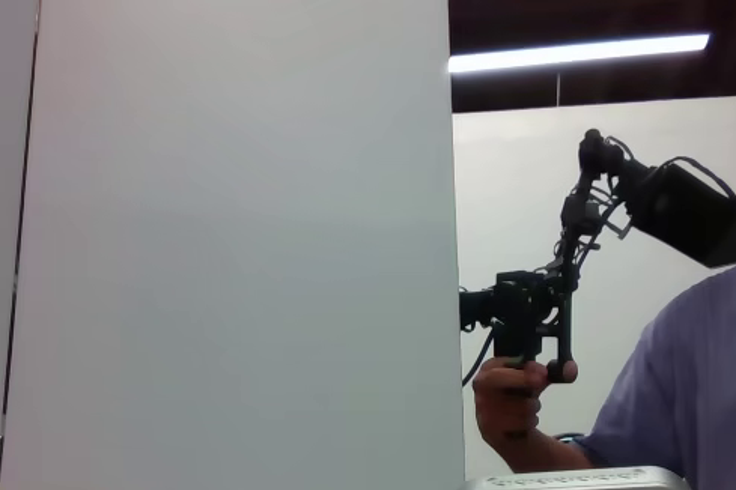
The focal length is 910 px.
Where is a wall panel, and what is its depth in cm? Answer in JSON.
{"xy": [229, 361], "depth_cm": 81.0}
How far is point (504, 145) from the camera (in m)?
3.94
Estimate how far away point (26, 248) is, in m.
0.82
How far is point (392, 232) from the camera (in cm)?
84.3
